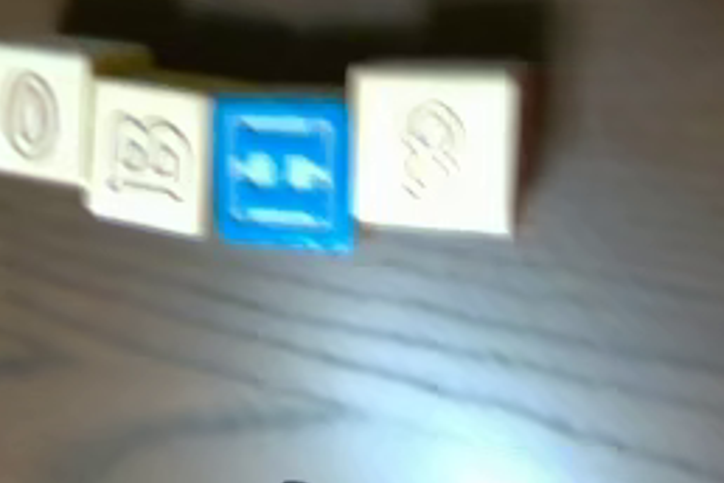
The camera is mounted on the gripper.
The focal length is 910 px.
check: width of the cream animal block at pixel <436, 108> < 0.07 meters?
Yes.
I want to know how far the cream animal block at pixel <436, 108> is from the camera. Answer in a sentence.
From where the picture was taken, the cream animal block at pixel <436, 108> is about 0.167 meters away.
